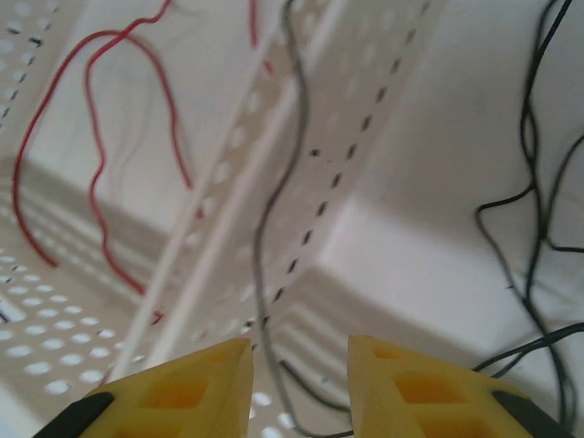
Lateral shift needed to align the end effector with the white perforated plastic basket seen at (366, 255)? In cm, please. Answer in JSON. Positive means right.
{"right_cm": 3.4}

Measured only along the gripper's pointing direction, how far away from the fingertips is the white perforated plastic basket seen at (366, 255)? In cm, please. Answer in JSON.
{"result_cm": 8.2}

